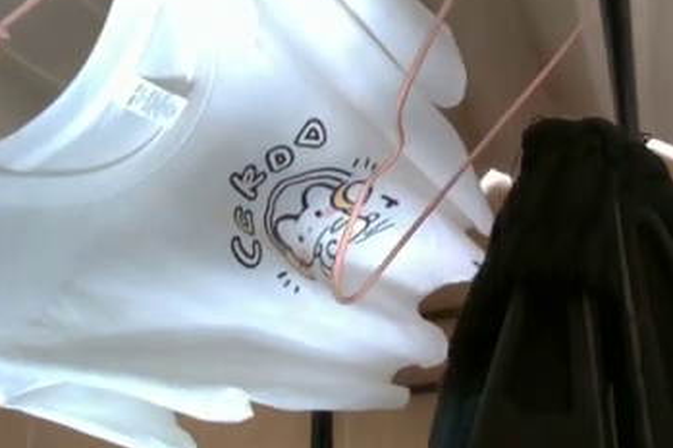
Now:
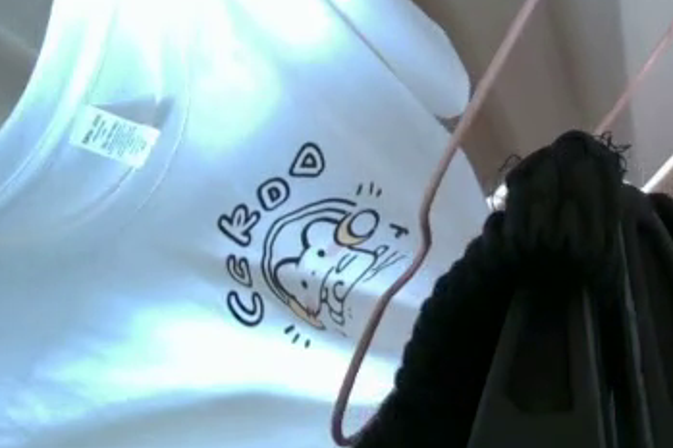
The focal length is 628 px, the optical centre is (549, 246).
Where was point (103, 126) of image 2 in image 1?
[144, 92]
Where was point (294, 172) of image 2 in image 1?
[298, 143]
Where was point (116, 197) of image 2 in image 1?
[156, 152]
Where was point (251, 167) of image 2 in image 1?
[262, 134]
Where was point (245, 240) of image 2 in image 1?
[252, 195]
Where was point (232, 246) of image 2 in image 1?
[240, 199]
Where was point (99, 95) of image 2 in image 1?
[143, 68]
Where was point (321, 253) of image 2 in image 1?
[318, 214]
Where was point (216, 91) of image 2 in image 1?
[231, 68]
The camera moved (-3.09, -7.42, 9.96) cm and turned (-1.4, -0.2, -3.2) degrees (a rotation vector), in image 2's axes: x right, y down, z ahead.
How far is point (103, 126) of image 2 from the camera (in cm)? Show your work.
In image 1: (144, 92)
Lens distortion: too large to triangulate
Depth ≈ 37.3 cm
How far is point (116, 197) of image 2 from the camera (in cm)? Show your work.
In image 1: (156, 152)
Lens distortion: too large to triangulate
Depth ≈ 39.7 cm
